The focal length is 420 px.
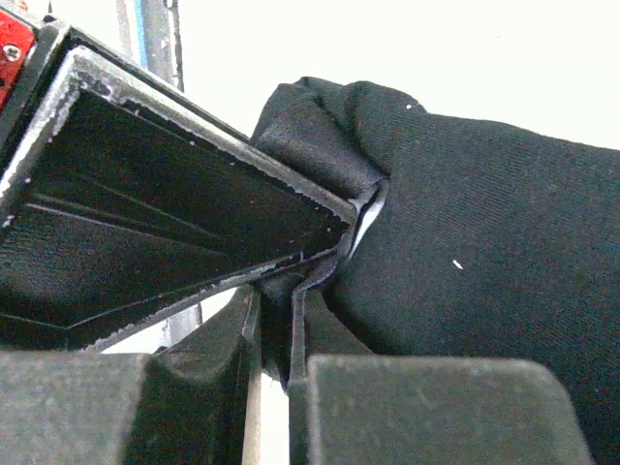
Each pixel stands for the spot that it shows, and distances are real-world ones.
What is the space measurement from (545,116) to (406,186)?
1.26 inches

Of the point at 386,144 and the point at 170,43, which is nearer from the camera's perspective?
the point at 386,144

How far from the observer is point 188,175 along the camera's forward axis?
0.090 m

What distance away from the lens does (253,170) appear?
0.095 meters

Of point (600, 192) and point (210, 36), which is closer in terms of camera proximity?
point (600, 192)

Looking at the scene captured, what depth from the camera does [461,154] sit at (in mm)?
91

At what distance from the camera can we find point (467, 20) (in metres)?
0.092

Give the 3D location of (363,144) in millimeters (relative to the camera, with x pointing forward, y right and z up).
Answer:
(113, 14, 24)

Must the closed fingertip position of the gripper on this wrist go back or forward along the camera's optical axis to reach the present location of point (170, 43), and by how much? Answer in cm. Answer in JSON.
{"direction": "forward", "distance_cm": 9.4}

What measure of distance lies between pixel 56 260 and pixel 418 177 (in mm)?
82

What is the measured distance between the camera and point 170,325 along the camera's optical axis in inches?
14.16

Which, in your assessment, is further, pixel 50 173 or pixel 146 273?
pixel 146 273

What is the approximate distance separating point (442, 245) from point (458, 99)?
3.4 cm

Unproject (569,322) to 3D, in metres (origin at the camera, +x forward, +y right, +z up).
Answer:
(0.079, 0.048, -0.017)

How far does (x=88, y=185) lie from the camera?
0.081 m

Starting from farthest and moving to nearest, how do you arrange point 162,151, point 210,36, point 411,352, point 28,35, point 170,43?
1. point 170,43
2. point 210,36
3. point 411,352
4. point 162,151
5. point 28,35

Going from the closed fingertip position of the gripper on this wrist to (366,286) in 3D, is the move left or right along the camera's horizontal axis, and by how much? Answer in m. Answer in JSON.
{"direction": "right", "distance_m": 0.025}

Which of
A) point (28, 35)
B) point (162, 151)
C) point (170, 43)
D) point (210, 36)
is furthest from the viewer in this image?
point (170, 43)

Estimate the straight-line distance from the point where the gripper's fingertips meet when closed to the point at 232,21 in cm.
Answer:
11.5

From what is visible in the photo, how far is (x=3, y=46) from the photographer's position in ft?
0.202

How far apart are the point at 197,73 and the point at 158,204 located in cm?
15.2

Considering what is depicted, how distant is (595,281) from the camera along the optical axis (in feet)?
0.248

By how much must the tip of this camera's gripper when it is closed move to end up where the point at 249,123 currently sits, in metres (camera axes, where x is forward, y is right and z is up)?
(0.034, -0.017, 0.066)

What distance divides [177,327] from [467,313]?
296mm

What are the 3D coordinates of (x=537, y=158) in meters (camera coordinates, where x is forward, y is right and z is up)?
(0.081, 0.044, 0.014)

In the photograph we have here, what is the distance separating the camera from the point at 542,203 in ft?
0.264

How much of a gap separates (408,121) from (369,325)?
0.054m
